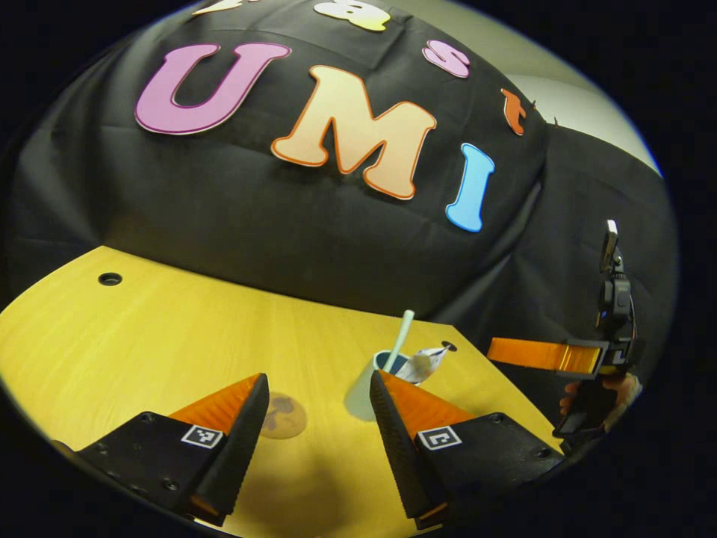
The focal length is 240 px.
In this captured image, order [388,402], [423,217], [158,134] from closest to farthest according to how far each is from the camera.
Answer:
[388,402]
[158,134]
[423,217]

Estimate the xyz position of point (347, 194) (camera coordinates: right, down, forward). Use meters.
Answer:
(-0.020, -0.185, 0.501)

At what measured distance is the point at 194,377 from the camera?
0.22 m

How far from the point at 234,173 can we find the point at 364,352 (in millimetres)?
484

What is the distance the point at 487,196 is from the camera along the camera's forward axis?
2.077 feet

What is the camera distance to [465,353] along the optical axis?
57.0 centimetres

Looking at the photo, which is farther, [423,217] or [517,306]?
[517,306]

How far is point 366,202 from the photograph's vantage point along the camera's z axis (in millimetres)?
523

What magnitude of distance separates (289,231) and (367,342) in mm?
321

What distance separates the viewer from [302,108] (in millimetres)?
377

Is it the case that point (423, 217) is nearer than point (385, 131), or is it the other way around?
point (385, 131)

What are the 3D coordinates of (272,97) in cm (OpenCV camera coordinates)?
(-15.6, -39.8, 34.1)

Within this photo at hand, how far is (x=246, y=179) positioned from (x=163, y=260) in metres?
0.29

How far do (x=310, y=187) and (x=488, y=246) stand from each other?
1.979ft

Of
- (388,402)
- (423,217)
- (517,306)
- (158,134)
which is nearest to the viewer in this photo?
(388,402)

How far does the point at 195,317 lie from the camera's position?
0.32 m

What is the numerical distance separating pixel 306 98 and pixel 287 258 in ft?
1.34

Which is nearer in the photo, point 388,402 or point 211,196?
point 388,402

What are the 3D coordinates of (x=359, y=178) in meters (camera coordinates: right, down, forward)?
(0.008, -0.226, 0.493)

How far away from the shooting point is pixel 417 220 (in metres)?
0.59

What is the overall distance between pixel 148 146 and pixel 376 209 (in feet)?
1.80

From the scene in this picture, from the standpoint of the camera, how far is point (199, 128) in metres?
0.31

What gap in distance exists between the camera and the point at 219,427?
0.218 ft
